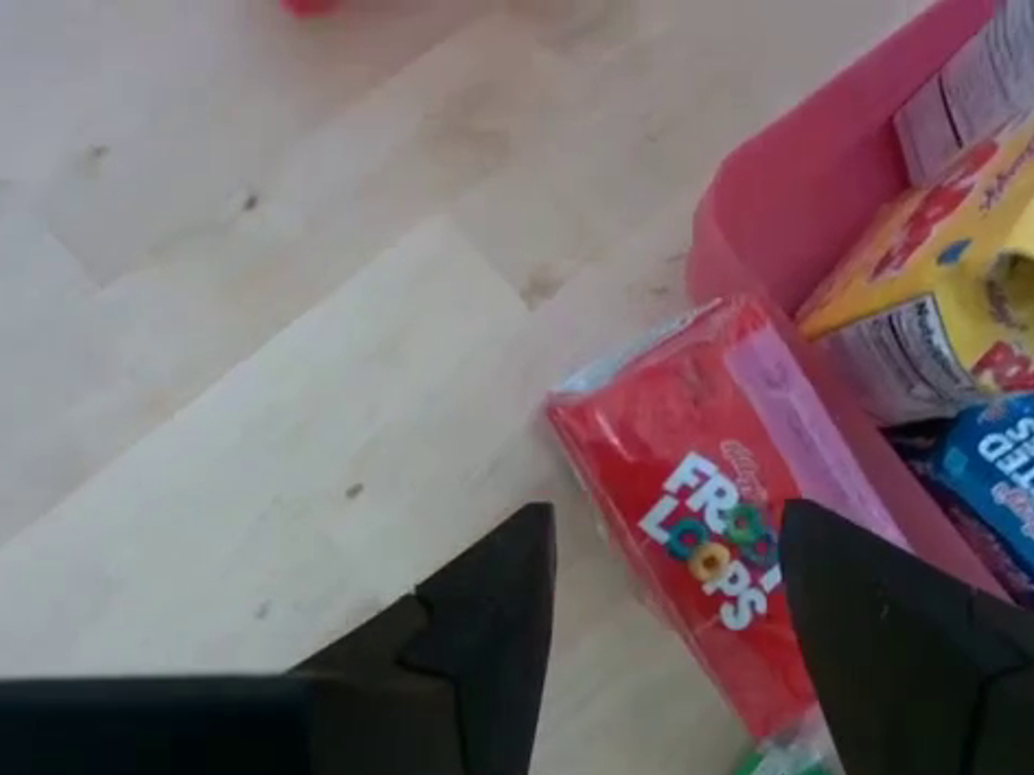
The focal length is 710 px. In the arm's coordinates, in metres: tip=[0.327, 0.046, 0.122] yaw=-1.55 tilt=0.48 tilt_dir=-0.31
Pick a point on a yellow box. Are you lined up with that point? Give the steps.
Yellow box: at (1032, 270)
Spot straight below the gripper: (630, 516)
Error right in the picture ≈ 0.078 m
Error up in the picture ≈ 0.047 m
Picture right, in the arm's axes = (cos(yaw), sin(yaw)) = (cos(-1.55), sin(-1.55)) = (0.021, -1.000)
Picture up, in the arm's axes = (-sin(yaw), cos(yaw)) = (1.000, 0.021)
Move = error right × picture right + error up × picture up = 0.078 × (0.021, -1.000) + 0.047 × (1.000, 0.021) = (0.049, -0.077) m
Target = tip + move = (0.327, 0.046) + (0.049, -0.077) = (0.376, -0.031) m
Length of the move = √(0.049² + (-0.077)²) = 0.091 m
Lined up (within 0.02 m)? 0.091 ≥ 0.02, so no
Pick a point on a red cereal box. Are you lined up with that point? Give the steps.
Red cereal box: at (691, 419)
Spot straight below the gripper: (630, 516)
Error right in the picture ≈ 0.012 m
Error up in the picture ≈ 0.019 m
Picture right, in the arm's axes = (cos(yaw), sin(yaw)) = (cos(-1.55), sin(-1.55)) = (0.021, -1.000)
Picture up, in the arm's axes = (-sin(yaw), cos(yaw)) = (1.000, 0.021)
Move = error right × picture right + error up × picture up = 0.012 × (0.021, -1.000) + 0.019 × (1.000, 0.021) = (0.019, -0.012) m
Target = tip + move = (0.327, 0.046) + (0.019, -0.012) = (0.346, 0.034) m
Length of the move = √(0.019² + (-0.012)²) = 0.022 m
Lined up (within 0.02 m)? 0.022 ≥ 0.02, so no
